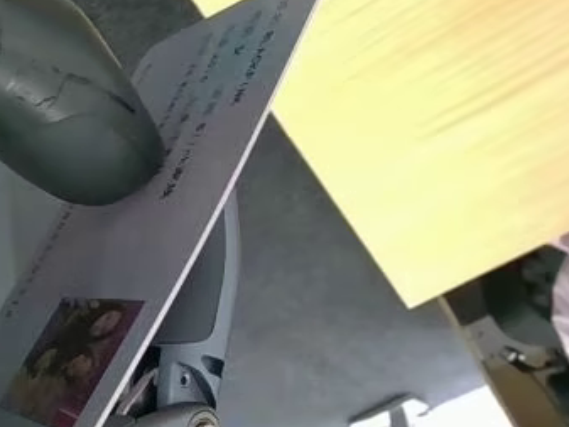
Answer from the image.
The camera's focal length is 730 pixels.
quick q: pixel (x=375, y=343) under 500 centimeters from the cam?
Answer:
Yep.
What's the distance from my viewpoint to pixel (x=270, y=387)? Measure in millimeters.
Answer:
The camera is 2761 millimeters from pixel (x=270, y=387).
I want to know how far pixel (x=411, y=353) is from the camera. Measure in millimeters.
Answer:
About 2956 millimeters.
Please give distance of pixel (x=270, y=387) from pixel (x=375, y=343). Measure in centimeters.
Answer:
Estimated: 41.6 centimeters.
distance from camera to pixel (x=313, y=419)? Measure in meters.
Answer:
Somewhere near 3.235 meters.
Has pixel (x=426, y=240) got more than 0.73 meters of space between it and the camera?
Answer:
Nope.
